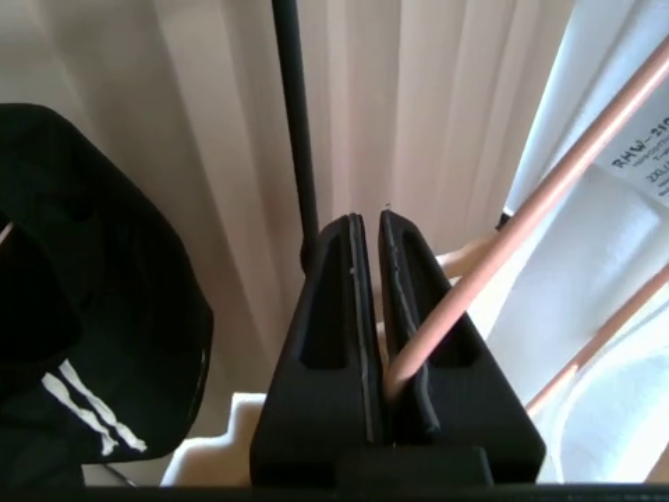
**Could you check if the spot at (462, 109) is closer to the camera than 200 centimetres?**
yes

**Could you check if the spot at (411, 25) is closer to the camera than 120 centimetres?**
yes

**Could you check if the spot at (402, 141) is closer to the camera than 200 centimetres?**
yes

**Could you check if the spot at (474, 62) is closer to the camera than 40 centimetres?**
no

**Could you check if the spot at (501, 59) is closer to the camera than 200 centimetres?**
yes

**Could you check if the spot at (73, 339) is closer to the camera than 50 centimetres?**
yes

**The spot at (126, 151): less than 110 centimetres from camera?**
yes

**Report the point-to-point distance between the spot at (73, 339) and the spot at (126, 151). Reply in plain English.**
The spot at (126, 151) lies at a distance from the spot at (73, 339) of about 32.8 centimetres.

